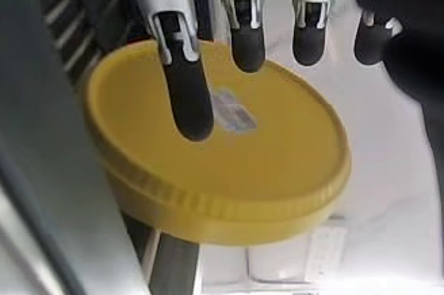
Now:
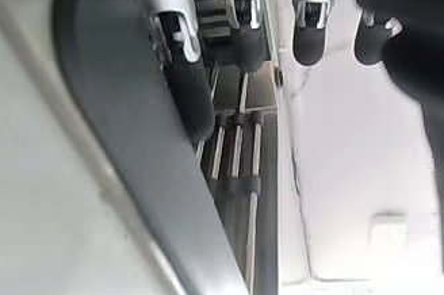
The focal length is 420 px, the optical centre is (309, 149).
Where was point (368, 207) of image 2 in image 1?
hidden
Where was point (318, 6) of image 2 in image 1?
on the gripper
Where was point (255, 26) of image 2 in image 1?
on the gripper
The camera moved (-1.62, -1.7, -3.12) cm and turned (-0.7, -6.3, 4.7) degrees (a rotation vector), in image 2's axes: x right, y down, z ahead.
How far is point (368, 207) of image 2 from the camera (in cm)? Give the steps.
Match in image 1: hidden, so can't triangulate
Estimated depth ≈ 88.2 cm
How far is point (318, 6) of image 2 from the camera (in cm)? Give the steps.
Match in image 1: it moves with the camera, so can't triangulate
Estimated depth ≈ 14.7 cm
